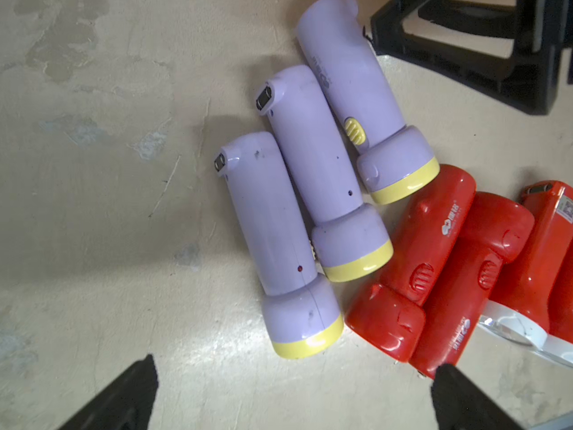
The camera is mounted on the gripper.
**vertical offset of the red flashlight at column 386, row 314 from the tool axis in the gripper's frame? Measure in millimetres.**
44mm down

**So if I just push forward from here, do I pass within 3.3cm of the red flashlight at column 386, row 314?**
no

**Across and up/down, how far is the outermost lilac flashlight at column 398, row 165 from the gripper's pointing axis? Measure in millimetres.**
59mm to the right / 30mm up

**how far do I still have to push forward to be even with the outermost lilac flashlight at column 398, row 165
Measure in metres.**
0.108m

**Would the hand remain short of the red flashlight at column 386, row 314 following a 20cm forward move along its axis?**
no

